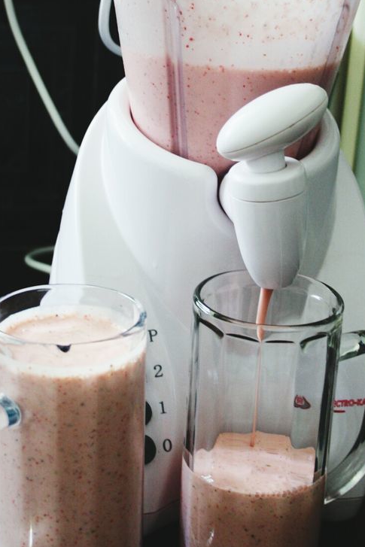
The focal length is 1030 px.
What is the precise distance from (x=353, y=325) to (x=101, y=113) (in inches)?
8.0

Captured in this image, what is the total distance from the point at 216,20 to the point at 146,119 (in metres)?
0.08

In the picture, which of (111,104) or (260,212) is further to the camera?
(111,104)

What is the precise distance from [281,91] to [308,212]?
0.30 ft

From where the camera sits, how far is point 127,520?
55cm

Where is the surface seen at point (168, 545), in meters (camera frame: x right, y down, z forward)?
(-0.01, 0.16, 0.63)

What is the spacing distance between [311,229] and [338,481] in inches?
6.0

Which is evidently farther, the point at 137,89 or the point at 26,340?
the point at 137,89

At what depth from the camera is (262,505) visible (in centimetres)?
55

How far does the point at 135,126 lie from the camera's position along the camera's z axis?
0.60 m

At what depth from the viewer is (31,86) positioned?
100 cm

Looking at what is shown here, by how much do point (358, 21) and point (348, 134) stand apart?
0.09 metres

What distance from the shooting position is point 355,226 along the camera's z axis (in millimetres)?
631

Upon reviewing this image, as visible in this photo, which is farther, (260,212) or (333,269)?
(333,269)

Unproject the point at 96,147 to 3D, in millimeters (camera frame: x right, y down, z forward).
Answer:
(-52, -76, 618)

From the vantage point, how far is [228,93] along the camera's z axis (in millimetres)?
572

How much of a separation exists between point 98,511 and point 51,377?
3.2 inches

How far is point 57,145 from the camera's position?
1030 millimetres

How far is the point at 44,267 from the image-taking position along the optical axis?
3.13 ft

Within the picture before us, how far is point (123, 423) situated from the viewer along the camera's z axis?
53 cm

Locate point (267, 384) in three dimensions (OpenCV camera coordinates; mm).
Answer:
(47, 62, 574)
